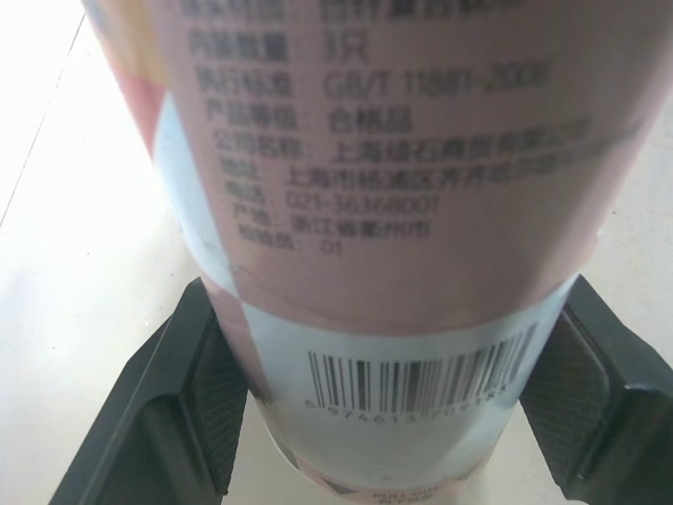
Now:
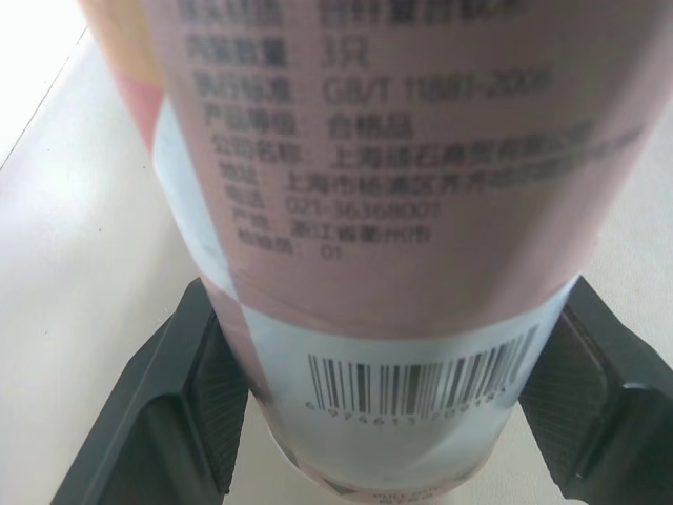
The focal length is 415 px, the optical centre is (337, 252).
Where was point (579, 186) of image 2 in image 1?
moved
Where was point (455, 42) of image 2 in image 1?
moved
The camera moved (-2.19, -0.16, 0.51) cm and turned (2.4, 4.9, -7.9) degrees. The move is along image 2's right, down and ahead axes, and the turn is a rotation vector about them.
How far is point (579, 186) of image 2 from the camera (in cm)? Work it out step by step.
Same point in image 1: it moved, so can't triangulate
Estimated depth ≈ 4.6 cm
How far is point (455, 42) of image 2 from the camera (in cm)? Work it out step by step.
Same point in image 1: it moved, so can't triangulate
Estimated depth ≈ 3.5 cm
